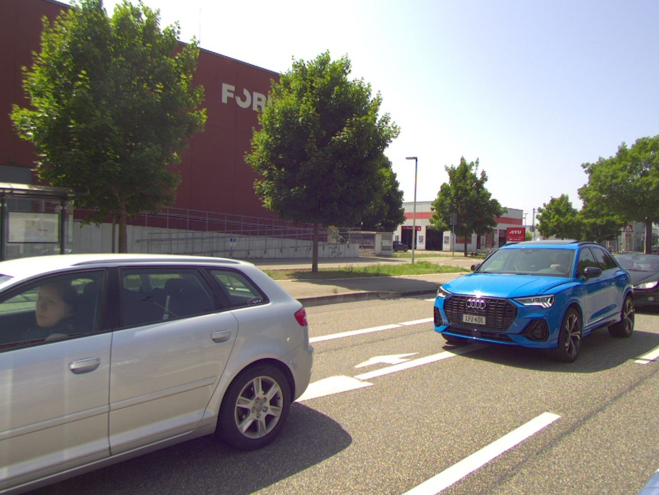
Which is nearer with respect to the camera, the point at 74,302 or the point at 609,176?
the point at 74,302

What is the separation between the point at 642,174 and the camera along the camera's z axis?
36.5 metres

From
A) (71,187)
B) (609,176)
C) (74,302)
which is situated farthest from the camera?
(609,176)

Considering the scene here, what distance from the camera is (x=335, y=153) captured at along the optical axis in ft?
53.0

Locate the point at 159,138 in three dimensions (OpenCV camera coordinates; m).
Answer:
(-4.73, -2.91, 12.49)

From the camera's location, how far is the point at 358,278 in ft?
56.3

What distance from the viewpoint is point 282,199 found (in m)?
16.4

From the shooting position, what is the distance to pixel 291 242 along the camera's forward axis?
3004cm

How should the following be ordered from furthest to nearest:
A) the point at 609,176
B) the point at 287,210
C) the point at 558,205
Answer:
the point at 558,205
the point at 609,176
the point at 287,210

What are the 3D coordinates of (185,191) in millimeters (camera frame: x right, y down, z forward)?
(-8507, -3146, 26469)

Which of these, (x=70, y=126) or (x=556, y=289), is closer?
(x=556, y=289)

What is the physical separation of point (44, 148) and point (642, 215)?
43.1 metres

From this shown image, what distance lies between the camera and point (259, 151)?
1735 cm

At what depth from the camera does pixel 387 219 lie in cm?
4225

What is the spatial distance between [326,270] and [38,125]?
11.4m

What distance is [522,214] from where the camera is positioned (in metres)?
80.4

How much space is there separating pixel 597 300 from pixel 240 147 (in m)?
25.0

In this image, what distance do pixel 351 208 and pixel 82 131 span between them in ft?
30.7

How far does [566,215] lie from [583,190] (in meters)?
18.7

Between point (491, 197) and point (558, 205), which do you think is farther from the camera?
point (558, 205)

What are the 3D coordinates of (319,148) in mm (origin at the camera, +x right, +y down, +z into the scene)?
(-444, -3966, 19027)

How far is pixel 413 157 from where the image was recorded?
2435 centimetres

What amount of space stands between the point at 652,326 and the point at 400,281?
861cm
